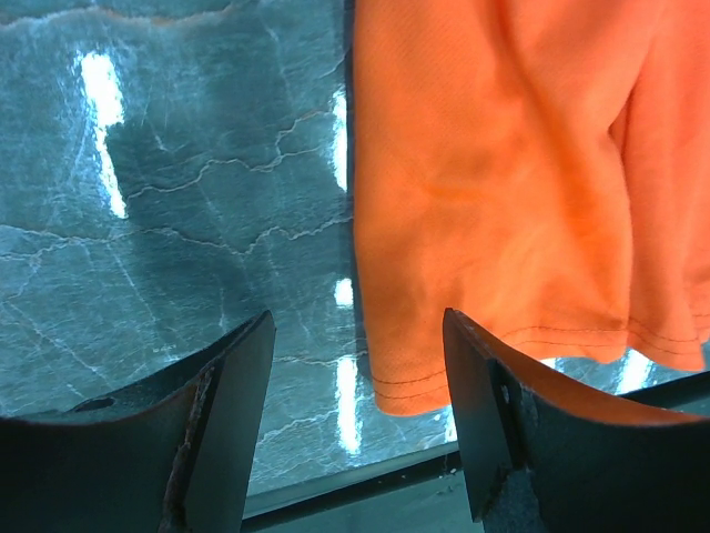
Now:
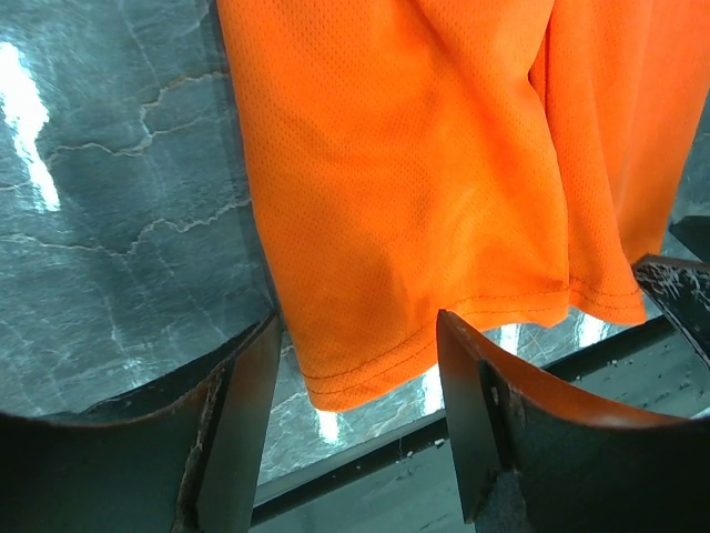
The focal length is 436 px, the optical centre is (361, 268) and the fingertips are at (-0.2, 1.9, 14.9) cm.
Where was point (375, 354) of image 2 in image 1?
[442, 368]
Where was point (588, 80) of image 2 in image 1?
[666, 137]
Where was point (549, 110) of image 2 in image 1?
[625, 162]
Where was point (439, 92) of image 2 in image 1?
[526, 139]
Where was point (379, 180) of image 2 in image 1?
[464, 211]
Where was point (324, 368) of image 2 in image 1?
[396, 374]
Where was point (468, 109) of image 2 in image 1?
[550, 156]
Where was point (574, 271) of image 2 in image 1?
[634, 313]
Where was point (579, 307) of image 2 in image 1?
[636, 348]
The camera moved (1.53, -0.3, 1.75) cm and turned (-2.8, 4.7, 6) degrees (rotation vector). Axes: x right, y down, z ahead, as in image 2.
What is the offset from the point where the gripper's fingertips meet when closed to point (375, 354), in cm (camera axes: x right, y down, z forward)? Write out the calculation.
In image 1: (442, 368)
Lens distortion: small
Without the rotation = (442, 368) rotated by (2.8, -4.7, -6) degrees = (414, 338)
Parallax in x = 414 − 375 = 39 px
Pixels from centre = 414 − 361 = 53 px
Depth = (focal length × move right − pixels from centre × move ahead) ÷ parallax = (436 × 1.53 − 53 × 1.75) ÷ 39 = (667.08 − 92.75) ÷ 39 = 574.33 ÷ 39 = 14.7 cm
Right of the camera = (x − centre x) × depth ÷ focal length = (375 − 361) × 14.7 ÷ 436 = 0.5 cm
Down from the camera = (y − centre y) × depth ÷ focal length = (354 − 268) × 14.7 ÷ 436 = 2.9 cm
From the fingertips = (right, down, depth) − fingertips = (0.5, 2.9, 14.7) − (-0.2, 1.9, 14.9) = (0.7, 1.0, -0.2) cm
Between the fingers? yes
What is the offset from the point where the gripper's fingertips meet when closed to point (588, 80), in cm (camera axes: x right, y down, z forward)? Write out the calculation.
In image 1: (666, 137)
Lens distortion: small
Without the rotation = (666, 137) rotated by (2.8, -4.7, -6) degrees = (605, 92)
Parallax in x = 605 − 588 = 17 px
Pixels from centre = 605 − 361 = 244 px
Depth = (focal length × move right − pixels from centre × move ahead) ÷ parallax = (436 × 1.53 − 244 × 1.75) ÷ 17 = (667.08 − 427) ÷ 17 = 240.08 ÷ 17 = 14.1 cm
Right of the camera = (x − centre x) × depth ÷ focal length = (588 − 361) × 14.1 ÷ 436 = 7.3 cm
Down from the camera = (y − centre y) × depth ÷ focal length = (80 − 268) × 14.1 ÷ 436 = -6.1 cm
From the fingertips = (right, down, depth) − fingertips = (7.3, -6.1, 14.1) − (-0.2, 1.9, 14.9) = (7.5, -8.0, -0.8) cm
Between the fingers? no
